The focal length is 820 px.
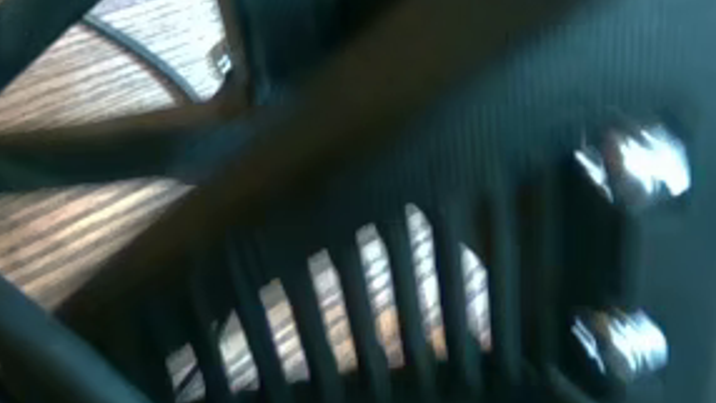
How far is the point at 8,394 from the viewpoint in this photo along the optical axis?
0.195 ft

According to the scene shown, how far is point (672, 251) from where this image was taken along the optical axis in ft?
0.232

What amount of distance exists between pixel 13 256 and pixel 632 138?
201 millimetres

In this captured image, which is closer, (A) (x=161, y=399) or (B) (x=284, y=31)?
(A) (x=161, y=399)

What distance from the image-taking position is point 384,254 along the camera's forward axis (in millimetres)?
68

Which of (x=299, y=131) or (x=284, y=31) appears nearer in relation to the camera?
(x=299, y=131)

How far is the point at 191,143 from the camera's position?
13.6cm

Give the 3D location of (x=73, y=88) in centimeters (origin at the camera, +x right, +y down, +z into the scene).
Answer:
(-8.3, -3.3, 23.7)

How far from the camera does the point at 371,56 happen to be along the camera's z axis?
0.210 feet

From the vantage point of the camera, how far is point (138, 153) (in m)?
0.133

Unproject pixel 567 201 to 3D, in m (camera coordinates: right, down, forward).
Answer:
(0.018, 0.000, 0.072)

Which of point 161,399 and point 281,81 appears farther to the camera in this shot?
point 281,81

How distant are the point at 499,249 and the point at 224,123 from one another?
0.247 ft

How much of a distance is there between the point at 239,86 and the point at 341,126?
0.263 ft

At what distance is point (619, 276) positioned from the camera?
7.4 centimetres

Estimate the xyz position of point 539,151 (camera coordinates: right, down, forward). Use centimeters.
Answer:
(1.4, -0.4, 6.2)

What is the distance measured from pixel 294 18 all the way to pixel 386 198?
0.250 ft

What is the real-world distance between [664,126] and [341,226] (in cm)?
2.6

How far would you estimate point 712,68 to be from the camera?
60mm

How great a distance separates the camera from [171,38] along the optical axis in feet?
0.848
